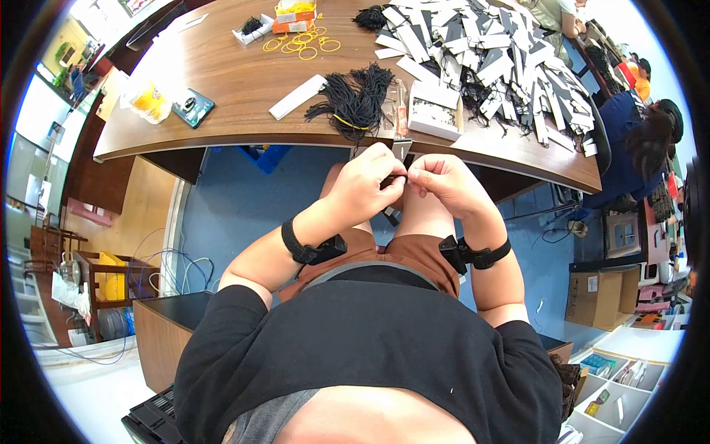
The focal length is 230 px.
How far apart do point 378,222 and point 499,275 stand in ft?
2.700

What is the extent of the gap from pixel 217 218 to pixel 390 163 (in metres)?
1.165

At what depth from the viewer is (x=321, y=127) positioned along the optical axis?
0.384 metres

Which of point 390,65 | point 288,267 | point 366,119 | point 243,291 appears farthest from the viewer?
point 390,65

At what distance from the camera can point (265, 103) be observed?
39.9cm

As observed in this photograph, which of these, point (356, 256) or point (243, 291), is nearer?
point (243, 291)

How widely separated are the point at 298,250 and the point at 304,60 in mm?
415

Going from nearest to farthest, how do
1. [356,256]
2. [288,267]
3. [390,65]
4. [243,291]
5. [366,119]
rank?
[243,291] < [288,267] < [366,119] < [390,65] < [356,256]

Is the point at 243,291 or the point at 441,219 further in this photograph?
the point at 441,219

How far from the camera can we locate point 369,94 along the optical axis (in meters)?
0.375

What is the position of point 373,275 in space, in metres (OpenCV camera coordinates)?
(0.037, 0.117, 0.434)

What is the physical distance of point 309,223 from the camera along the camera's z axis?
0.974 feet

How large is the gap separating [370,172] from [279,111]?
0.252 metres

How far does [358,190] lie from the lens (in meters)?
0.265

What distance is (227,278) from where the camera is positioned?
12.19 inches

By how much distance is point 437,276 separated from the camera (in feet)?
1.543

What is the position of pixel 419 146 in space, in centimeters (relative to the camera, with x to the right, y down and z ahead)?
(11.7, -12.3, 38.8)

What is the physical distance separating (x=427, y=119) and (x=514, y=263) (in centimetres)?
29.4

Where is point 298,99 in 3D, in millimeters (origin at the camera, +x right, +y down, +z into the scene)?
(-107, -221, 390)

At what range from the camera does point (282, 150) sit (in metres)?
1.101

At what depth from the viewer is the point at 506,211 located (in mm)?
1090

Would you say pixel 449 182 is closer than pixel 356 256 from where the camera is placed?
Yes

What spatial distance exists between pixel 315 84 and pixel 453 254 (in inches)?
15.87
